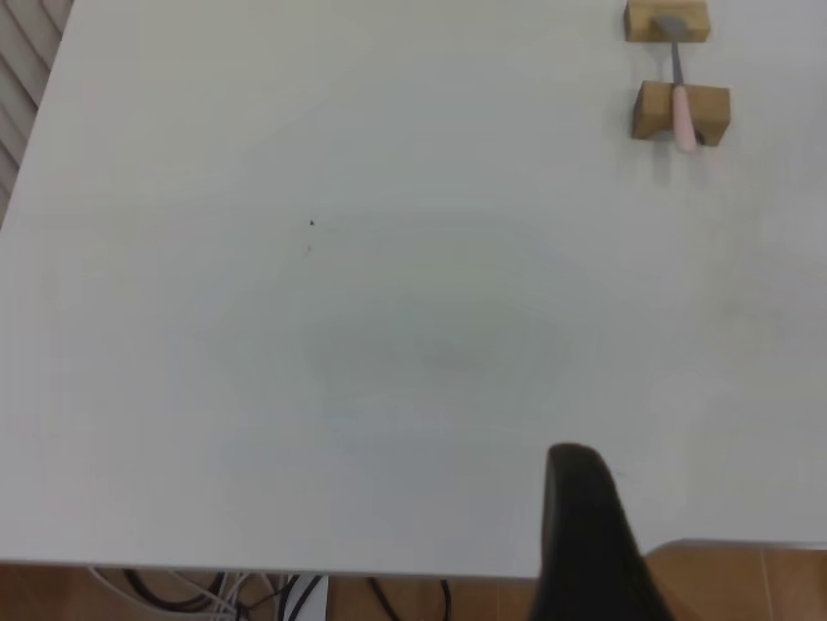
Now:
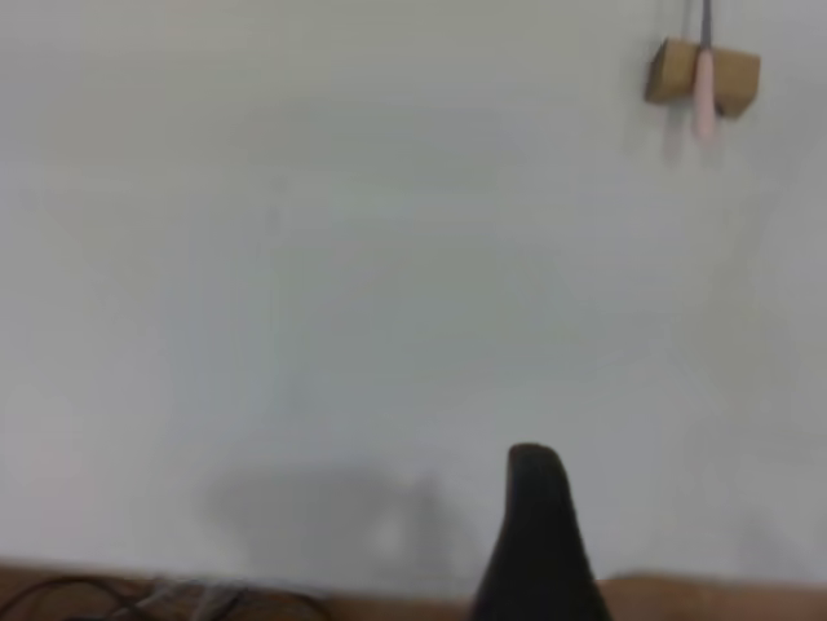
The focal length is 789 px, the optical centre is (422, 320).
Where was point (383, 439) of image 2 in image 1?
[417, 441]
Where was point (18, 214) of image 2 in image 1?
[79, 269]
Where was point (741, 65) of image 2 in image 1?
[713, 97]
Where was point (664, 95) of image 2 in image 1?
[648, 131]
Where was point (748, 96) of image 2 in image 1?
[724, 121]
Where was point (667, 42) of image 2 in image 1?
[644, 84]
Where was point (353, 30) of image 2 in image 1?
[369, 104]
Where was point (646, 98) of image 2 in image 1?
[632, 136]
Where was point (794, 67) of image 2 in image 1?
[762, 102]
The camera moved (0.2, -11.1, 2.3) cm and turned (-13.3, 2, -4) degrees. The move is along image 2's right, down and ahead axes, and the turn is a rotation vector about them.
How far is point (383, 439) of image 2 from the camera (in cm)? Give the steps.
Same point in image 1: (417, 441)
Lens distortion: small
Corrected for the turn = (417, 441) rotated by (13.3, -2, 4) degrees = (388, 255)
Disparity in y = 255 − 439 = -184 px
Pixels from centre = 255 − 320 = -65 px
Depth = (focal length × move down − pixels from centre × move ahead) ÷ disparity = (789 × (-11.1) − (-65) × 2.3) ÷ (-184) = (-8757.9 − (-149.5)) ÷ (-184) = -8608.4 ÷ (-184) = 46.8 cm
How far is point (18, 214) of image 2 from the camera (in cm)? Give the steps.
Same point in image 1: (79, 269)
Lens distortion: small
Corrected for the turn = (79, 269) rotated by (13.3, -2, 4) degrees = (40, 49)
Disparity in y = 49 − 214 = -165 px
Pixels from centre = 49 − 320 = -271 px
Depth = (focal length × move down − pixels from centre × move ahead) ÷ disparity = (789 × (-11.1) − (-271) × 2.3) ÷ (-165) = (-8757.9 − (-623.3)) ÷ (-165) = -8134.6 ÷ (-165) = 49.3 cm
